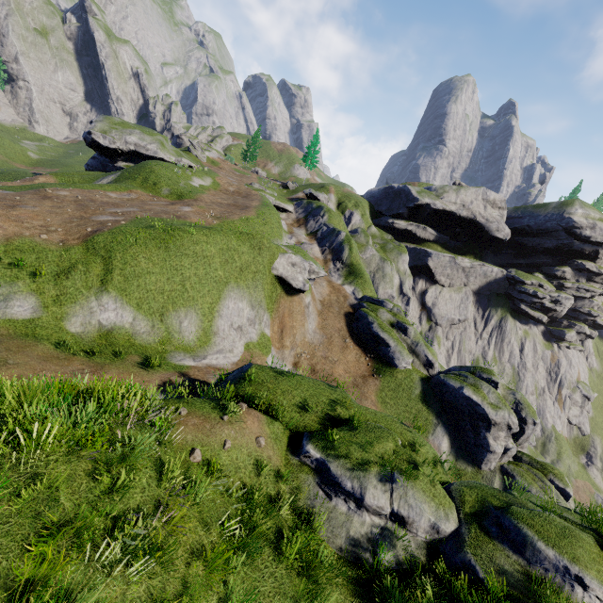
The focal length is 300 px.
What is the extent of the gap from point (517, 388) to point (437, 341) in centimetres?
1675

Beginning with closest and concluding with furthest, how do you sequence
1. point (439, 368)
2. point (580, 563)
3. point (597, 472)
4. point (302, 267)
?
point (580, 563)
point (302, 267)
point (439, 368)
point (597, 472)

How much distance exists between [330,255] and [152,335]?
78.3ft

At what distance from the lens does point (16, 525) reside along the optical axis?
4.39m

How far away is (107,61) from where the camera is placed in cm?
7750

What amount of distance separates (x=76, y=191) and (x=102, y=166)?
2278cm

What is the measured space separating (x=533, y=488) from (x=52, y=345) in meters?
28.6

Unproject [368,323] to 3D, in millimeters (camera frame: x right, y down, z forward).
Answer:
(5806, 1908, 25984)

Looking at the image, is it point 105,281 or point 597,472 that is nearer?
point 105,281

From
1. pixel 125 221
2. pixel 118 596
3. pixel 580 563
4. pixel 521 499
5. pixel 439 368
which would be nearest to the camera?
pixel 118 596

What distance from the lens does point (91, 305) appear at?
50.7ft

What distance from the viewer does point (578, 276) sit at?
184 feet

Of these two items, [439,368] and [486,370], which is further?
[439,368]

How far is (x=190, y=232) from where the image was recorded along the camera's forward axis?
762 inches

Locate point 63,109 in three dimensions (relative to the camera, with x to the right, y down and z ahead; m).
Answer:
(-61.10, -49.25, 77.44)

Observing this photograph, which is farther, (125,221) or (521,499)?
(125,221)

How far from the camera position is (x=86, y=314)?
15.2m

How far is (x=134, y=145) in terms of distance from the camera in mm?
38781

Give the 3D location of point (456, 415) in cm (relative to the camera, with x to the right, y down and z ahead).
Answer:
(1124, 830, 2186)

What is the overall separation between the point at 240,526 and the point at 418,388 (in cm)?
1880

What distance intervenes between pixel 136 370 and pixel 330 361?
1394cm

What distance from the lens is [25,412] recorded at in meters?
5.87

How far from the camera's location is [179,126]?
2901 inches
